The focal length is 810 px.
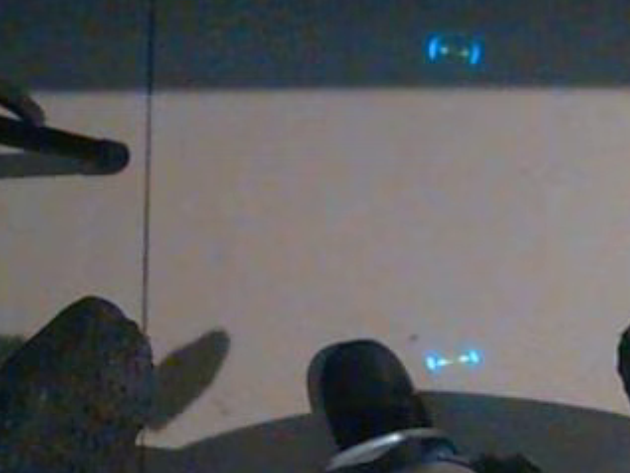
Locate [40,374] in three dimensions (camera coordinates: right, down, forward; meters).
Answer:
(-0.027, 0.014, 0.079)

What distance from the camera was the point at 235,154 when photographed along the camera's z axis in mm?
636

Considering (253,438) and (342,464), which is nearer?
(342,464)

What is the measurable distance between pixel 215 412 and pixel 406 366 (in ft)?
0.50

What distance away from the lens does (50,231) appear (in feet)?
2.13

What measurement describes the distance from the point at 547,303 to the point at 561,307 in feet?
0.04

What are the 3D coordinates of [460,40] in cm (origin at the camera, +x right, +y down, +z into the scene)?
(10.9, -14.7, 61.9)

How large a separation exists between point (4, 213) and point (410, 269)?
1.065 ft

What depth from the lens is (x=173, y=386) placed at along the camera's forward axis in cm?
62.9

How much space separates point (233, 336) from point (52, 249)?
16.1cm

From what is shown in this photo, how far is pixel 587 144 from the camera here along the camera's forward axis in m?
0.61

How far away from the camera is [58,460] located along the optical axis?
0.08 meters

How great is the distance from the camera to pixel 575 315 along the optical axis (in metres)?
0.60

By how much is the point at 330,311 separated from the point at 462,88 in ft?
0.64

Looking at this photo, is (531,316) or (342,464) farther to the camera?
(531,316)

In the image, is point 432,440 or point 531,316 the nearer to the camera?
point 432,440

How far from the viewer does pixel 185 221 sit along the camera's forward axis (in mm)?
638

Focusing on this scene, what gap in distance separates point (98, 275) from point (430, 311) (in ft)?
0.86

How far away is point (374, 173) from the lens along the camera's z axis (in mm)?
622

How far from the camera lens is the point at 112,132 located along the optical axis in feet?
2.12

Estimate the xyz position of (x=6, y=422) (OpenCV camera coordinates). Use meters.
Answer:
(-0.028, 0.017, 0.072)
